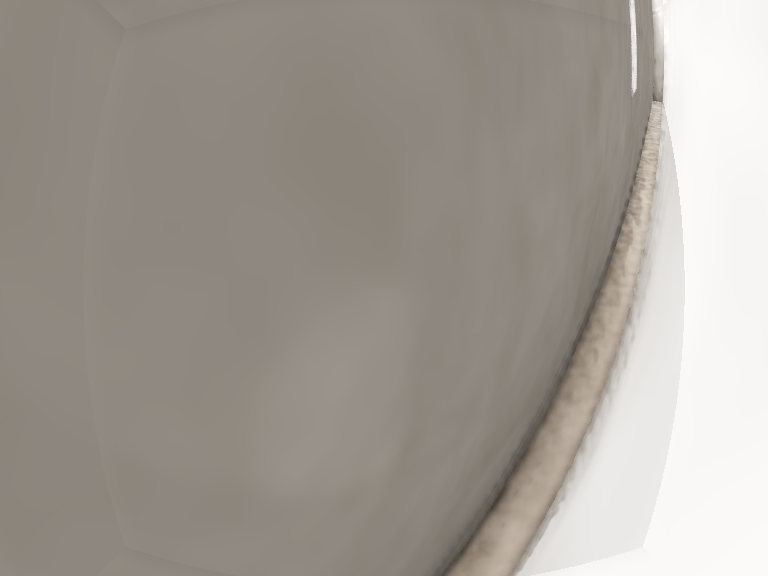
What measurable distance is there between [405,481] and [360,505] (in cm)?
9.9

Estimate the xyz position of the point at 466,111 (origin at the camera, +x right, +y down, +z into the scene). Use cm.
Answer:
(8.0, -17.1, 33.8)

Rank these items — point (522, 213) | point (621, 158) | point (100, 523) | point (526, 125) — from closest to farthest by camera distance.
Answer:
point (100, 523) < point (526, 125) < point (522, 213) < point (621, 158)

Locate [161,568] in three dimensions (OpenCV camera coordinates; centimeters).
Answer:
(-16.3, 20.6, 19.4)

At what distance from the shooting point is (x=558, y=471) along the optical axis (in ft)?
4.146

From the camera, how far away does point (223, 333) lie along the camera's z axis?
0.204 meters

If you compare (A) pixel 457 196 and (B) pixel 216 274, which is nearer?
(B) pixel 216 274

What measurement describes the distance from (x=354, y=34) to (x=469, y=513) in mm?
1104

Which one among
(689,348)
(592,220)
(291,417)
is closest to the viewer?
(689,348)

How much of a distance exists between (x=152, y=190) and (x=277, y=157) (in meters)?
0.074

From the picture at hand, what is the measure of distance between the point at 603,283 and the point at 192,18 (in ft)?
7.677

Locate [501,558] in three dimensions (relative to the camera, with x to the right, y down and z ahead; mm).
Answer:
(408, 940, 1057)

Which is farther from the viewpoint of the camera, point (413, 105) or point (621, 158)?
point (621, 158)

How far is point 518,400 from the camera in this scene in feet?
2.929

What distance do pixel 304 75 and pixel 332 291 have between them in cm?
14.5

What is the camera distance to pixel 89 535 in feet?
0.485

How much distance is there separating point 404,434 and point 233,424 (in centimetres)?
24.9

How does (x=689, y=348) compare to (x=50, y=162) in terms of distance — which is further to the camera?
(x=50, y=162)

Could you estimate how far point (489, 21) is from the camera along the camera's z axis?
0.328 m

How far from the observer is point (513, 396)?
2.717 feet

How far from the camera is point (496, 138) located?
0.403 metres

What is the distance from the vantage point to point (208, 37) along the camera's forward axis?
5.66 inches

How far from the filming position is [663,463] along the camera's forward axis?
0.053 metres
